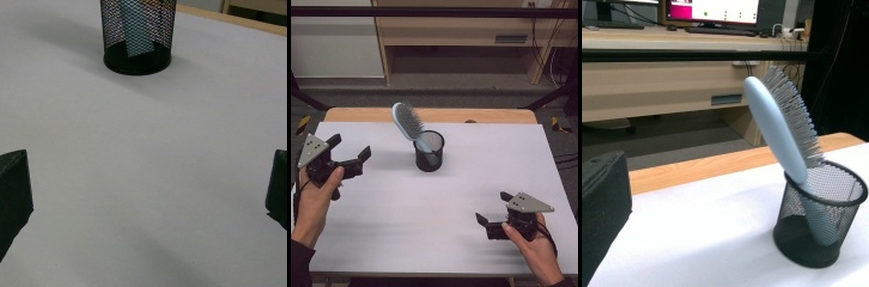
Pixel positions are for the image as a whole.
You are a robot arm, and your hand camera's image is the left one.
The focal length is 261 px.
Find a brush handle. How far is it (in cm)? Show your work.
Position in the image: (138, 24)
Edge pixels: (124, 29), (147, 23)
Apparent span = sqrt((147 - 124)^2 + (29 - 23)^2) = 24 px
Actual span ≈ 2.4 cm
Depth = focal length * actual span / apparent span = 261 * 2.4 / 24 = 26.1 cm
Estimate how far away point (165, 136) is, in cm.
22.1
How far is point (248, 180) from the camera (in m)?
0.186
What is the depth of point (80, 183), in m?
0.188
